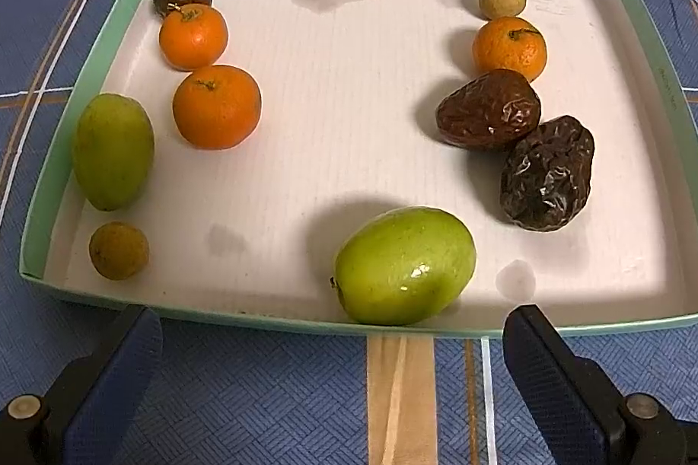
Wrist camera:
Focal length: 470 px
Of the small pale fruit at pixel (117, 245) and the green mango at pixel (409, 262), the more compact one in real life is the small pale fruit.
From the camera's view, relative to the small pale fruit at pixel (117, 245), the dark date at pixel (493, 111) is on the right.
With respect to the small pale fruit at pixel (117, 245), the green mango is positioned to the right in the frame.
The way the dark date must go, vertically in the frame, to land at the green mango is down.
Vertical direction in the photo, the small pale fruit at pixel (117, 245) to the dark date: up.
